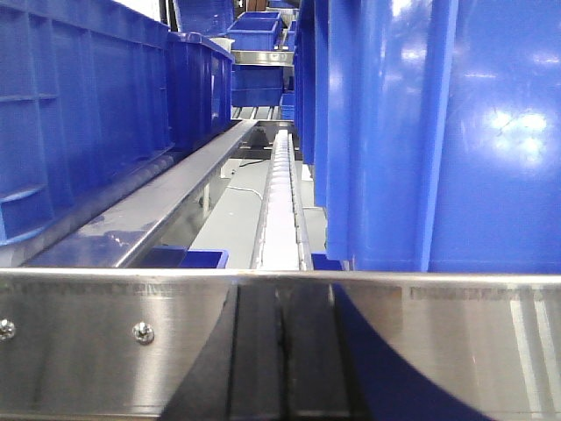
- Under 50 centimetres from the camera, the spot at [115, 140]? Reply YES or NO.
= YES
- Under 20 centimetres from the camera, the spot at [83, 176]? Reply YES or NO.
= NO
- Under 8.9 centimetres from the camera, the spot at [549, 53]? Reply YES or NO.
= NO
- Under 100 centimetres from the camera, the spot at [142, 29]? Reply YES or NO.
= YES
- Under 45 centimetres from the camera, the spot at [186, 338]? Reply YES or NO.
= YES
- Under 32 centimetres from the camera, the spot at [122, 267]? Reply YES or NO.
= YES
